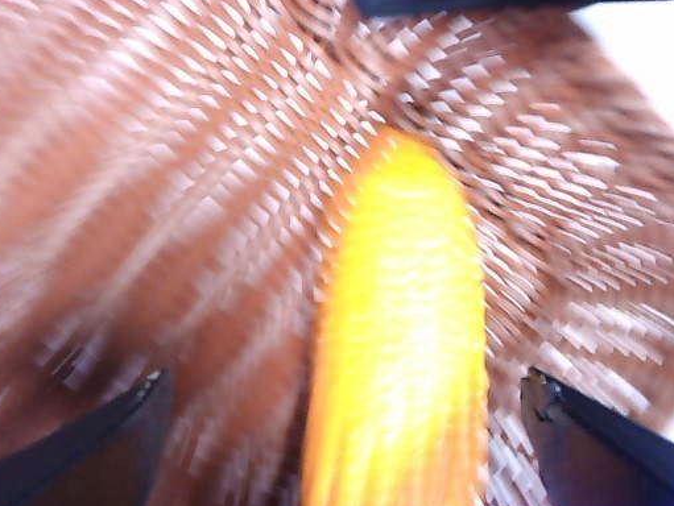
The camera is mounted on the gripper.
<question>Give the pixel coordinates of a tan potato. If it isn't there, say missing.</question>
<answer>missing</answer>
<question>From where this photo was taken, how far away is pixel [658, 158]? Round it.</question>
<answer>Around 17 cm.</answer>
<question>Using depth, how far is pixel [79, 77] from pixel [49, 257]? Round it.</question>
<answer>Around 5 cm.</answer>
